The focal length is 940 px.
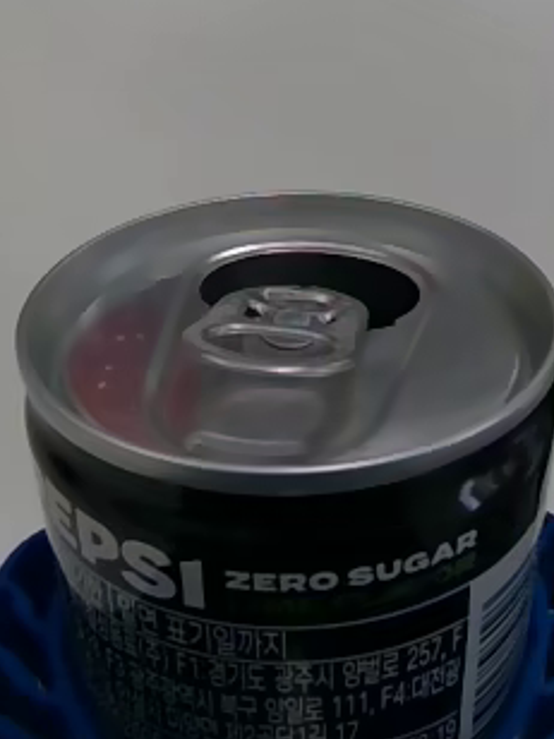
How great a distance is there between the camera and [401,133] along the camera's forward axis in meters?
0.323

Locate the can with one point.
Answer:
[288, 502]

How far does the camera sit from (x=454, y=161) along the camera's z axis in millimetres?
322

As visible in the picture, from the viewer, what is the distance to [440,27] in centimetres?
36.1

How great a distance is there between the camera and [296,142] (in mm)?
310

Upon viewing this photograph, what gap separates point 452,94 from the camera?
341 mm

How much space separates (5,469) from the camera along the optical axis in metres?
0.233

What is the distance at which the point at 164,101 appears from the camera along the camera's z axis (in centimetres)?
30.6

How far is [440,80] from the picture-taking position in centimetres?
34.3
